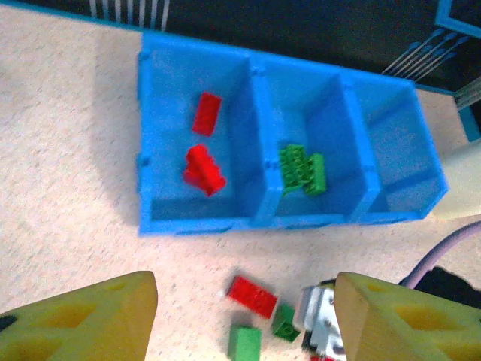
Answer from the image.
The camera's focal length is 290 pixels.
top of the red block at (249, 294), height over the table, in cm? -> 2.1 centimeters
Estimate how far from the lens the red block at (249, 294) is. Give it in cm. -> 39.0 centimeters
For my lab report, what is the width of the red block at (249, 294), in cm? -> 3.1 centimeters
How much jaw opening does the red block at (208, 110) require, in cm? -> 3.2 centimeters
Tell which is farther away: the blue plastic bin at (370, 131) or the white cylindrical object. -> the blue plastic bin
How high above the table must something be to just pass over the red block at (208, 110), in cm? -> 2.8 centimeters
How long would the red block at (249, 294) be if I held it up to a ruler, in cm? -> 6.7 centimeters
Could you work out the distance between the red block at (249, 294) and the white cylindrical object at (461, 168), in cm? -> 43.3 centimeters
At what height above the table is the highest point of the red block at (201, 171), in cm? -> 6.7 centimeters
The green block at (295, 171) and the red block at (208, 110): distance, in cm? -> 16.6 centimeters
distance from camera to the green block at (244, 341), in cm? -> 35.7 centimeters
